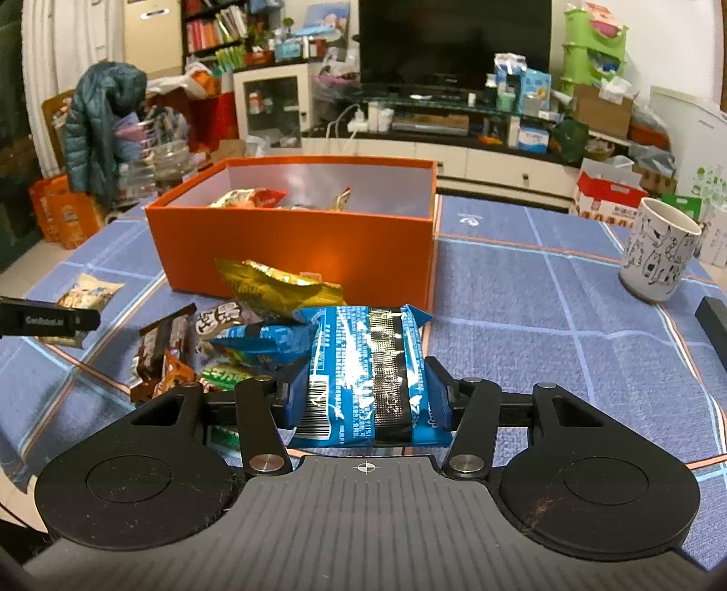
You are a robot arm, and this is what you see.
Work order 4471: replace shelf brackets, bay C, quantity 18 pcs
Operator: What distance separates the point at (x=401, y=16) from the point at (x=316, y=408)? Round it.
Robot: about 1.9 m
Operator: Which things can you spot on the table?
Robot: Snack packets, an orange box, a mug
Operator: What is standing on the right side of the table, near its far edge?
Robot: A white patterned mug
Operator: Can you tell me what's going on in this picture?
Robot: A black gripper holds a shiny blue packet above a cloth-covered table, with more snack packets and an orange box behind it in a cluttered room.
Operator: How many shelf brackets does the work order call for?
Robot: 18 pcs
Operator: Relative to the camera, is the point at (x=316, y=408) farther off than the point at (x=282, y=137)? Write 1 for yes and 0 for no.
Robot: 0
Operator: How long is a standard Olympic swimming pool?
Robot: An Olympic swimming pool is 50 metres long.
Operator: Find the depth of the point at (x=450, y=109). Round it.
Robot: about 1.5 m
